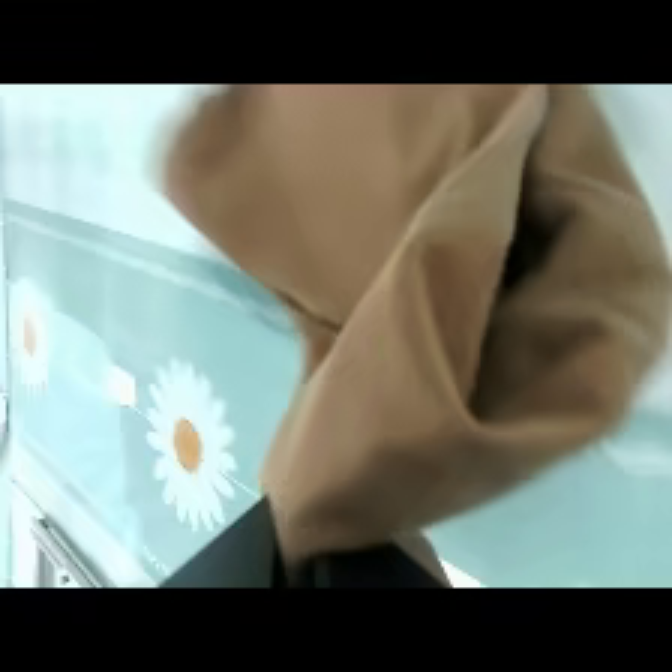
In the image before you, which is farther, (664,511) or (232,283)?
(232,283)

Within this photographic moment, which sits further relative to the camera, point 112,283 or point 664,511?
point 112,283

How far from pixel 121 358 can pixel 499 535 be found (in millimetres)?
363

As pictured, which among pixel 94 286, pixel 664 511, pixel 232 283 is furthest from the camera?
pixel 94 286

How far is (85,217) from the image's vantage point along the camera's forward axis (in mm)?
583

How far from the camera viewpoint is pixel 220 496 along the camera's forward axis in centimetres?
47.8

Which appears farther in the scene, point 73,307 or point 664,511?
point 73,307

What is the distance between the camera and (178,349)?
494mm

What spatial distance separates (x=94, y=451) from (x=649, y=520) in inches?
19.63

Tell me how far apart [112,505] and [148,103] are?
0.35m

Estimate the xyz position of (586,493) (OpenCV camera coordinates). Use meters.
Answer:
(0.115, 0.047, 0.269)

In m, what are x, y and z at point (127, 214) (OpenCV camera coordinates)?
(-0.124, -0.120, 0.521)

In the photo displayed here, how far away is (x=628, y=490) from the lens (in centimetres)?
25.7

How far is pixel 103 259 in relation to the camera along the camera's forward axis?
567 millimetres

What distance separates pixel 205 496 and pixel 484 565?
237 millimetres

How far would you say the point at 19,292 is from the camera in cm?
73.9

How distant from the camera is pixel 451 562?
1.065ft

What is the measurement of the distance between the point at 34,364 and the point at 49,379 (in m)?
0.04

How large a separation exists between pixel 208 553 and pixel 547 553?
19.1 cm

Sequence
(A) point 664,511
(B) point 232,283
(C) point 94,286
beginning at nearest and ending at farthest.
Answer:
(A) point 664,511 < (B) point 232,283 < (C) point 94,286

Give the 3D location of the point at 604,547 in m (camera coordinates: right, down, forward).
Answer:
(0.121, 0.068, 0.268)

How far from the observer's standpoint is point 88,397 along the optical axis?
0.63 m

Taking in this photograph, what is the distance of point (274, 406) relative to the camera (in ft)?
1.36
